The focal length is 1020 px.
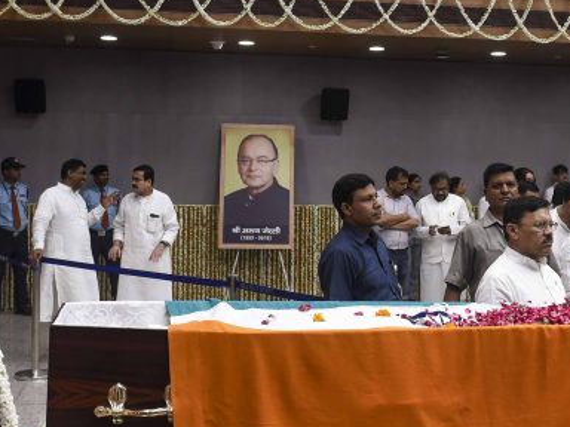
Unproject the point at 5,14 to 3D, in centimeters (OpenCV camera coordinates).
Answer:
(-251, -180, 943)

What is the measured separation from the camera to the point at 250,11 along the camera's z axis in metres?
9.44

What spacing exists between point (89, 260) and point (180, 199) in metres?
2.70

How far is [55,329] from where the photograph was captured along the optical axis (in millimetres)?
3112

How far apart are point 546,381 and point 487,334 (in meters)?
0.28

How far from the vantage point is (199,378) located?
311 cm

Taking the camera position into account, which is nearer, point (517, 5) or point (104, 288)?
point (517, 5)

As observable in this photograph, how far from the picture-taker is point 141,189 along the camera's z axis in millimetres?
9644

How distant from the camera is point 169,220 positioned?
384 inches

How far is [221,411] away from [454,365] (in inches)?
29.7

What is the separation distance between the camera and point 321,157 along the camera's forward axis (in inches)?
488

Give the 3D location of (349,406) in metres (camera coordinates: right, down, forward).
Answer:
(0.20, 0.60, 3.17)

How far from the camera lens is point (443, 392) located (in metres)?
3.24

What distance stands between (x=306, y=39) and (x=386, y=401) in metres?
7.94

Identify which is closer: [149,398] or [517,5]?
[149,398]

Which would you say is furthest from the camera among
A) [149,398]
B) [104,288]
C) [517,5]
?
[104,288]

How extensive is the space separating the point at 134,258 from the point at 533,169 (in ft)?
17.9

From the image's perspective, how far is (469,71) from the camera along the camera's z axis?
1249 cm

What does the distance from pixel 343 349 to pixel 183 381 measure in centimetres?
49

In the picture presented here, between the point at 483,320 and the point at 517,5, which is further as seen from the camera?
the point at 517,5

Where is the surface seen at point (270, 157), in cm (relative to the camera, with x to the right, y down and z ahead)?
(-16, -64, 1166)

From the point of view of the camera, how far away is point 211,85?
12137 millimetres

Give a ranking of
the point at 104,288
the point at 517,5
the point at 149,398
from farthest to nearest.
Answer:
the point at 104,288
the point at 517,5
the point at 149,398
